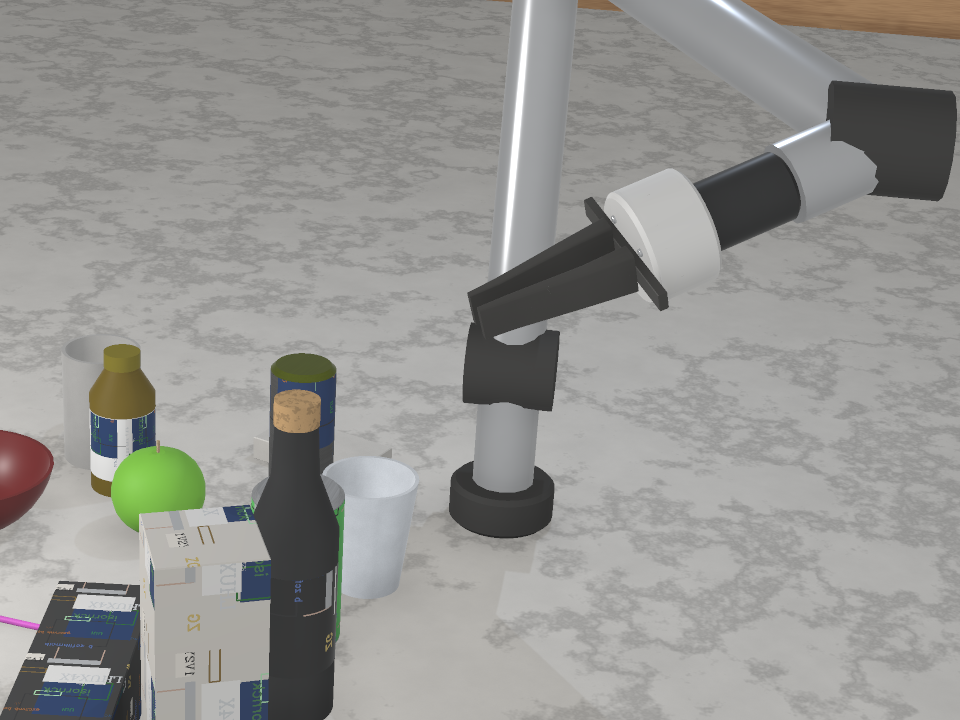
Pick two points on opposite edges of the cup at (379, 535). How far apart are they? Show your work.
True size ~ 10.8 cm
Edges: (367, 456), (389, 594)
Size in pixels = sqrt((389 - 367)**2 + (594 - 456)**2) = 140 px
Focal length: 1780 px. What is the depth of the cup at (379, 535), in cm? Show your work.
Depth = focal length * true size / size in pixels = 1780 * 10.8 / 140 = 137.3 cm
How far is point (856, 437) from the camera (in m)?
1.70
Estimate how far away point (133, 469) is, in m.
1.41
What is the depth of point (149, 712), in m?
1.10
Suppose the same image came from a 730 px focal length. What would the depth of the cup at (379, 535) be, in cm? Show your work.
Depth = focal length * true size / size in pixels = 730 * 10.8 / 140 = 56.3 cm
